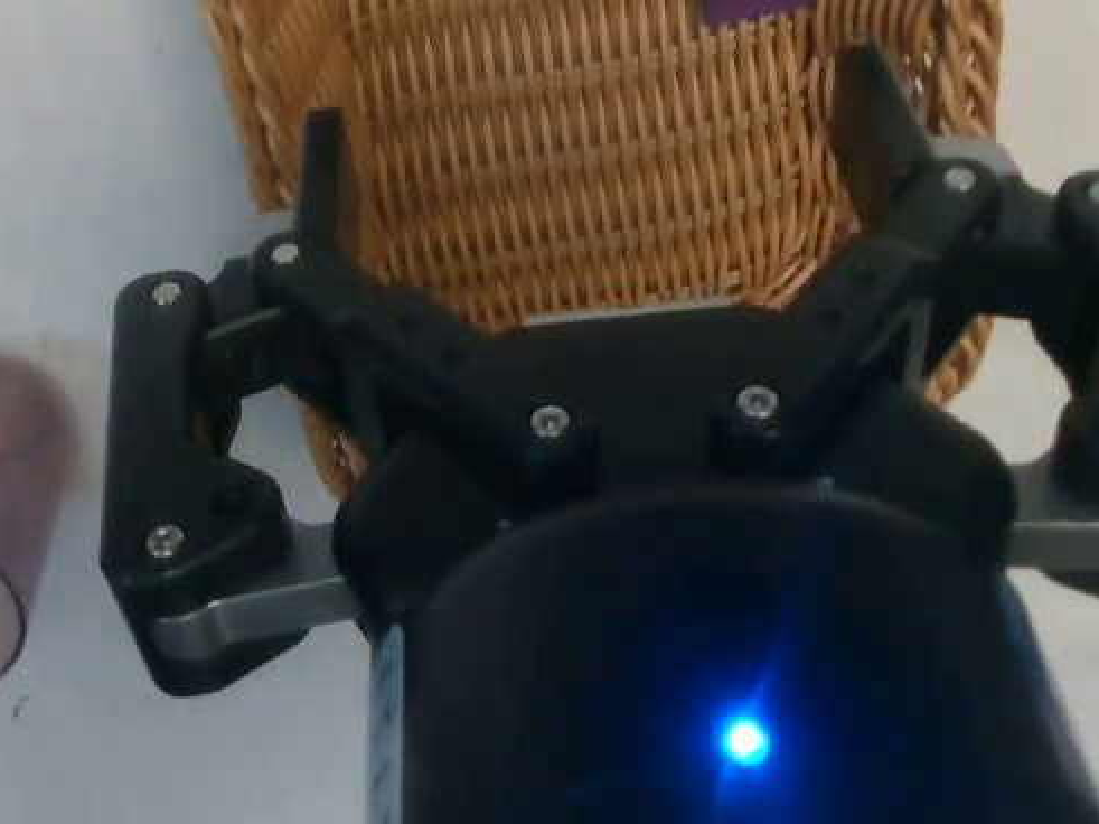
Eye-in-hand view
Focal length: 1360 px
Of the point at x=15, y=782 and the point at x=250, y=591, the point at x=250, y=591 is higher.
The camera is thirty-eight centimetres above the work surface.
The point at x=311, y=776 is zero centimetres above the work surface.
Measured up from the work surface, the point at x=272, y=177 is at seven centimetres.
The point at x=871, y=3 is four centimetres above the work surface.
